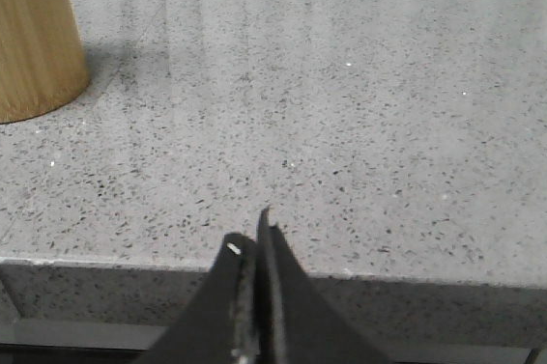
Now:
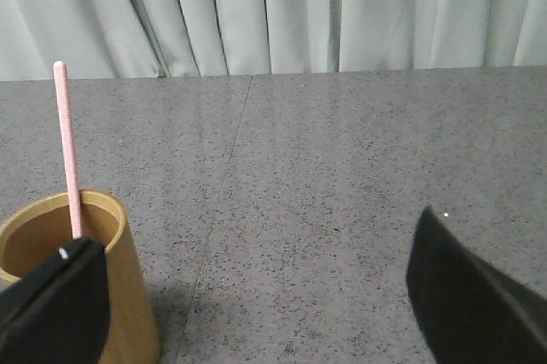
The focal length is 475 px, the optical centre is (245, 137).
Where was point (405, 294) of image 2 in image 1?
[384, 40]
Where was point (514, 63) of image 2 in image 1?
out of view
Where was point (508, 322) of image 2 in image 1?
on the gripper
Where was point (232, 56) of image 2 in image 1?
out of view
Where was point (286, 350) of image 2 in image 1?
[241, 78]
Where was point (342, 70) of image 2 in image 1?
out of view
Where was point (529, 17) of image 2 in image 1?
out of view
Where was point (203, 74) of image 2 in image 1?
out of view
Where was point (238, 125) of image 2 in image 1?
out of view
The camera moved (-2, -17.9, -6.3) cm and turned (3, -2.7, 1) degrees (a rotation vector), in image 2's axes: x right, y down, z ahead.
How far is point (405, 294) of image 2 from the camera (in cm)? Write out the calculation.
In image 1: (384, 40)
Lens distortion: small
Without the rotation = (384, 40) rotated by (-3, 2.7, -1) degrees = (406, 62)
Parallax in y = 62 - 294 = -232 px
Pixels from centre = 62 - 137 = -75 px
Depth = (focal length × move down - pixels from centre × move ahead) / parallax = (475 × (-17.9) - (-75) × (-6.3)) / (-232) = (-8502.5 - 472.5) / (-232) = -8975 / (-232) = 38.7 cm
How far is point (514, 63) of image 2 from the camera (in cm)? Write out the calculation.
In image 1: out of view, so can't triangulate
Depth by eye ≈ 71.9 cm
